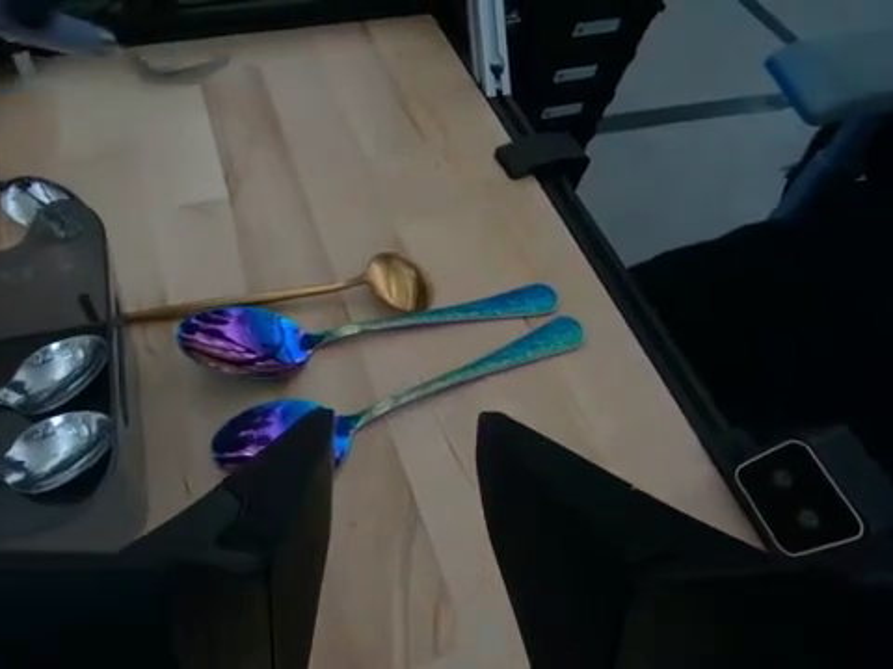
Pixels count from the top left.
1. Is the gold spoon near <395, 279> still farther away than 50 centimetres along the line the tool tip is pointing? Reply YES or NO.
NO.
